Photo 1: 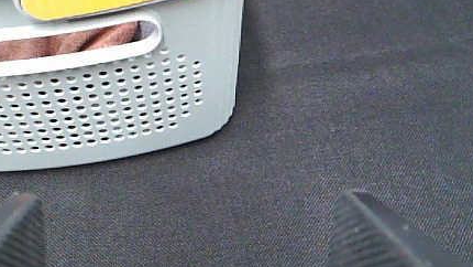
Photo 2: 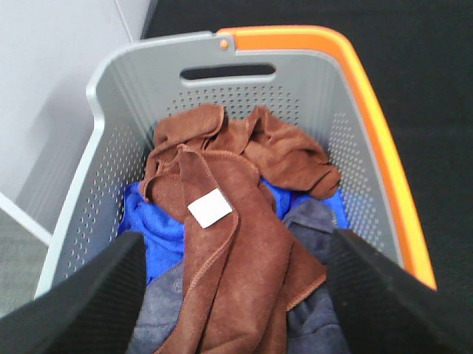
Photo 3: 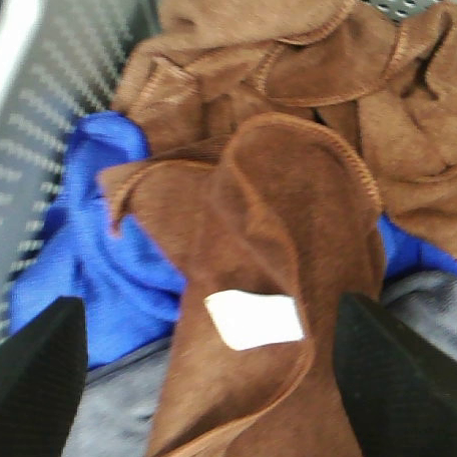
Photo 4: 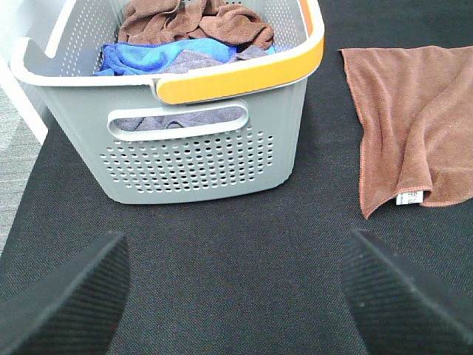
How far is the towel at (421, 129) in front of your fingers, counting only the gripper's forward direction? Estimated 333 millimetres.
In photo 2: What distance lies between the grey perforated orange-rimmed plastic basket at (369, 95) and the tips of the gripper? About 241 millimetres straight-line.
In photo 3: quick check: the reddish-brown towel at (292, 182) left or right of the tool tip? Going by the photo, right.
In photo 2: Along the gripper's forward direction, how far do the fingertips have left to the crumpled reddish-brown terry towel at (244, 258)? Estimated 175 millimetres.
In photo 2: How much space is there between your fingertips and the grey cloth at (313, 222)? 275 millimetres, roughly.
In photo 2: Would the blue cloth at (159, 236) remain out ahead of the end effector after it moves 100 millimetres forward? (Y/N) Y
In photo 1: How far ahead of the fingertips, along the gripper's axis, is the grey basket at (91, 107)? Roughly 240 millimetres.
